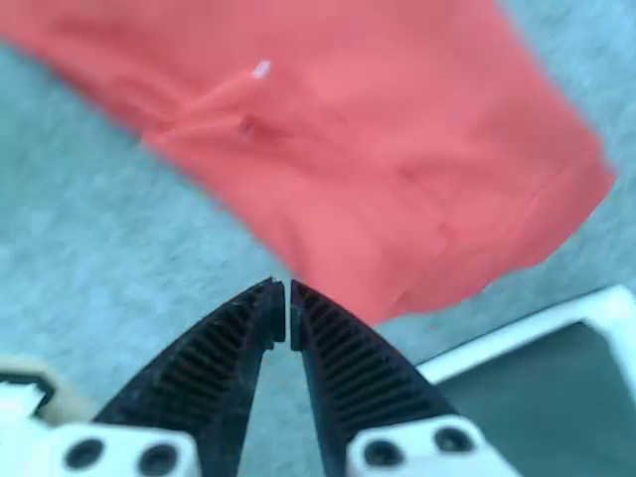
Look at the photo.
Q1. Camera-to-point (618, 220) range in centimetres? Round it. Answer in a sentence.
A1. It's about 22 cm away.

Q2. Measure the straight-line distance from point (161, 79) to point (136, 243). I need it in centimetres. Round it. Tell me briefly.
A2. About 8 cm, straight-line.

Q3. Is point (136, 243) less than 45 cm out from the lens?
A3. Yes.

